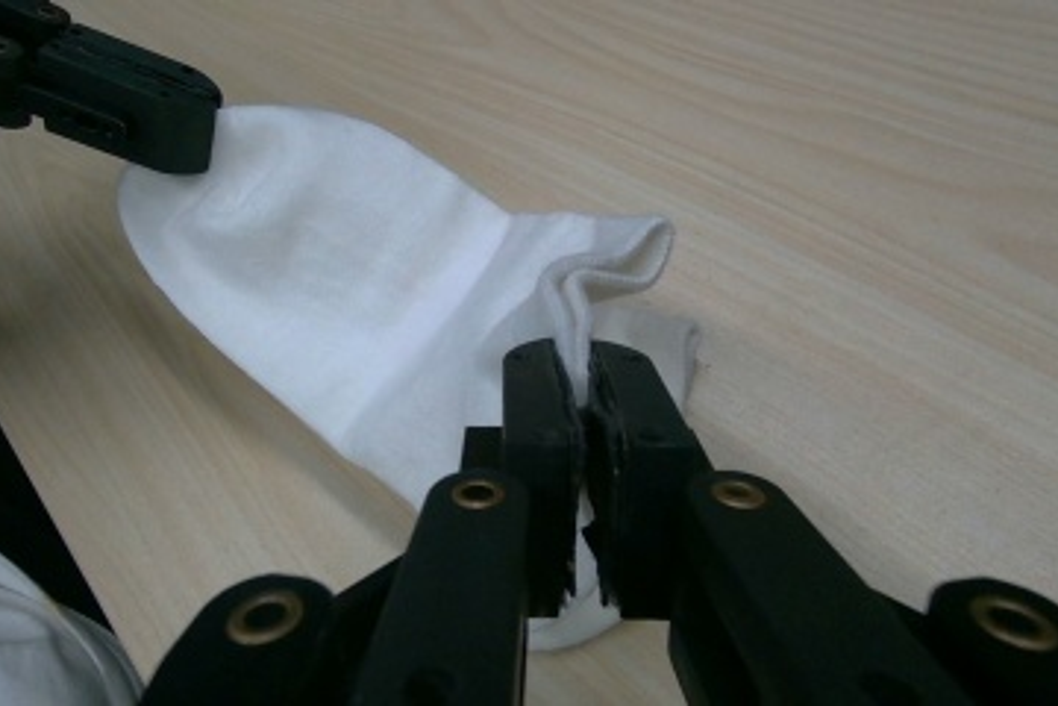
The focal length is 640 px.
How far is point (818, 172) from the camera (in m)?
0.20
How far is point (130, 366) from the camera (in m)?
0.22
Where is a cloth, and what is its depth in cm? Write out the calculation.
Position in the image: (351, 272)
Edge pixels: (348, 458), (443, 165)
Size in the image = sqrt((443 - 348)^2 + (458 - 165)^2) = 308 px
Actual size ≈ 8.4 cm
Distance from the camera = focal length * actual size / size in the image = 640 * 8.4 / 308 = 17.5 cm
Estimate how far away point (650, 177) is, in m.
0.21
